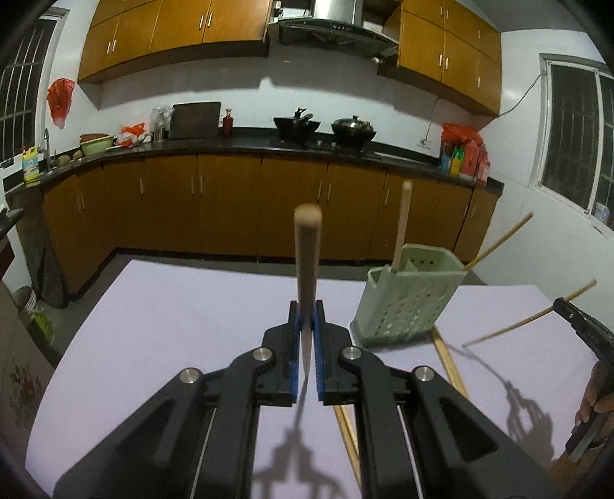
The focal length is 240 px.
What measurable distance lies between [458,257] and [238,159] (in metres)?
1.917

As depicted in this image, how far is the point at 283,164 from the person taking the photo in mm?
1283

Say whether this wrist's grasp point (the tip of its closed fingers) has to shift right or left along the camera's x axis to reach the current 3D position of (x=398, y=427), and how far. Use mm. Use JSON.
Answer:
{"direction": "right", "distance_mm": 24}

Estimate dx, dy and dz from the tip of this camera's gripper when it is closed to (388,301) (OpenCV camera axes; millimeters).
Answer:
(102, 28, 144)

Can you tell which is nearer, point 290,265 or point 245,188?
point 245,188

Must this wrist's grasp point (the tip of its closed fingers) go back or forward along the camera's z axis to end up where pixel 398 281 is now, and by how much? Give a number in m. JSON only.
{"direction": "forward", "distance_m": 0.125}

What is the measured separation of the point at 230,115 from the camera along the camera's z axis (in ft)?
5.008

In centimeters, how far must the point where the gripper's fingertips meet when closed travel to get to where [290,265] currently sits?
149.7

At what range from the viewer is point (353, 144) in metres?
1.491

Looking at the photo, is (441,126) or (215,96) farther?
(441,126)

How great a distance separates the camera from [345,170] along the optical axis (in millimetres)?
1339

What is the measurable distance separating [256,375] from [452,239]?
2028 millimetres

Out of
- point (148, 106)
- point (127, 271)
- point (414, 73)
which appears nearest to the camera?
point (127, 271)

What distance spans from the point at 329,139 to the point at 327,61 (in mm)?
687

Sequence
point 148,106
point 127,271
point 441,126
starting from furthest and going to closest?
point 441,126
point 148,106
point 127,271

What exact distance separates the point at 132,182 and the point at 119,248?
1.904ft

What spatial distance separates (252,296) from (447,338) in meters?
0.359

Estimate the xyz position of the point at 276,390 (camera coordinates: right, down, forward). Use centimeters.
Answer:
(-0.9, 4.3, 6.4)

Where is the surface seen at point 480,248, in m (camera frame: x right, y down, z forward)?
(1.644, -0.019, 1.781)

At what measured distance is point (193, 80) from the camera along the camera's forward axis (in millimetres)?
1365

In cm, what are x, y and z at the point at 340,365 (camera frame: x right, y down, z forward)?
(1.2, 4.0, 7.5)

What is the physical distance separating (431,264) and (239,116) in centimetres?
180.1

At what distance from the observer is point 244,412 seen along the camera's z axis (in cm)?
5.2

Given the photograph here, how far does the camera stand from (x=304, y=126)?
1346 mm

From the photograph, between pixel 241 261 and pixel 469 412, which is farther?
pixel 241 261

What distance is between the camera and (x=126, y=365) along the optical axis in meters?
0.224

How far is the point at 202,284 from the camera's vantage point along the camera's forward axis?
398mm
